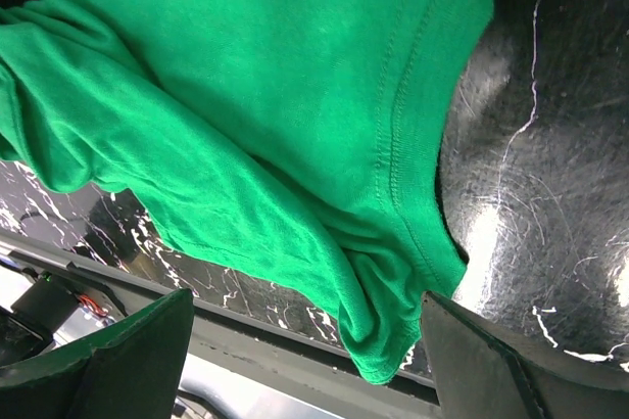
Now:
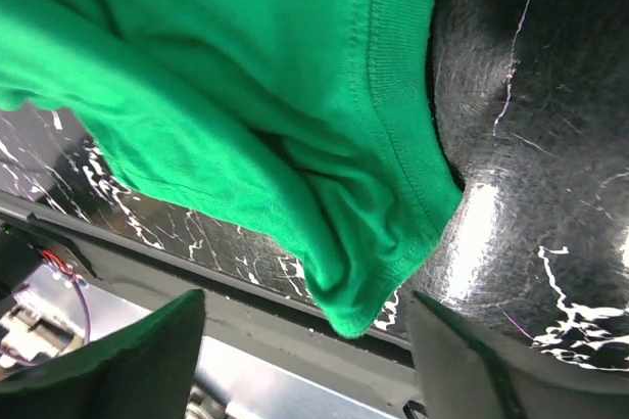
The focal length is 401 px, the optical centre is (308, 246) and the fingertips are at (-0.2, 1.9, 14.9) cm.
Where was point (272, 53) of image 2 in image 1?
[313, 168]
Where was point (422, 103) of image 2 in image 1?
[432, 206]
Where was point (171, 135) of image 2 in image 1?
[227, 220]
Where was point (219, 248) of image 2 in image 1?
[251, 298]
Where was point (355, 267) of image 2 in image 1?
[384, 323]
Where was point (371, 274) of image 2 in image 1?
[393, 330]
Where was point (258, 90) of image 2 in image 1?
[302, 192]
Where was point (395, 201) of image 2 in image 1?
[412, 272]
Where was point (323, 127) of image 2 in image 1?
[353, 217]
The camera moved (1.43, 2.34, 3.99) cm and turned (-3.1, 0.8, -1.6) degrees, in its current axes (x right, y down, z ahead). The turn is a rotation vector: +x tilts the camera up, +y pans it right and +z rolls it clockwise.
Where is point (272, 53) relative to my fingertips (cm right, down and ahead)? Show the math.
Same point in image 1: (313, 168)
Lens distortion: small
Without the rotation = (313, 168) rotated by (3.1, -0.8, 1.6) degrees = (310, 145)
Parallax in y = 145 - 53 = 92 px
Pixels from centre = 145 - 246 = -101 px
Depth = (focal length * move down - pixels from centre * move ahead) / parallax = (401 * 2.34 - (-101) * 3.99) / 92 = (938.34 - (-402.99)) / 92 = 1341.33 / 92 = 14.6 cm
Right of the camera = (x - centre x) * depth / focal length = (272 - 308) * 14.6 / 401 = -1.3 cm
Down from the camera = (y - centre y) * depth / focal length = (53 - 246) * 14.6 / 401 = -7.0 cm
Offset = (right, down, depth) - fingertips = (-1.3, -7.0, 14.6) - (-0.2, 1.9, 14.9) = (-1.1, -8.9, -0.3) cm
Would closing now pinch that exact spot? no
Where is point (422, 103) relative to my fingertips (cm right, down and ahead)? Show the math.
Same point in image 1: (432, 206)
Lens distortion: small
Without the rotation = (432, 206) rotated by (3.1, -0.8, 1.6) degrees = (428, 188)
Parallax in y = 188 - 103 = 85 px
Pixels from centre = 188 - 246 = -58 px
Depth = (focal length * move down - pixels from centre * move ahead) / parallax = (401 * 2.34 - (-58) * 3.99) / 85 = (938.34 - (-231.42)) / 85 = 1169.76 / 85 = 13.8 cm
Right of the camera = (x - centre x) * depth / focal length = (422 - 308) * 13.8 / 401 = 3.9 cm
Down from the camera = (y - centre y) * depth / focal length = (103 - 246) * 13.8 / 401 = -4.9 cm
Offset = (right, down, depth) - fingertips = (3.9, -4.9, 13.8) - (-0.2, 1.9, 14.9) = (4.1, -6.8, -1.1) cm
Would closing now pinch that exact spot? no
